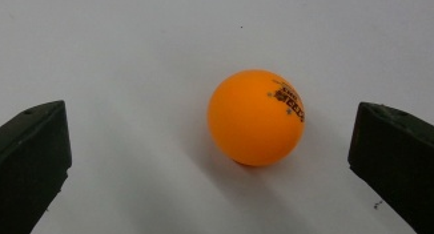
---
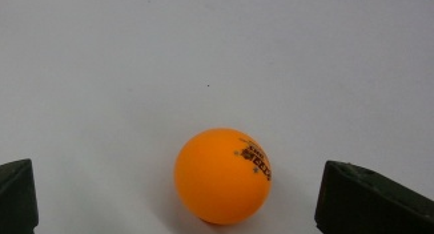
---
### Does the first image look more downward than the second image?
Yes.

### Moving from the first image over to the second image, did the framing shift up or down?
Up.

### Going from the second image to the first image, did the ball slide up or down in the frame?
Up.

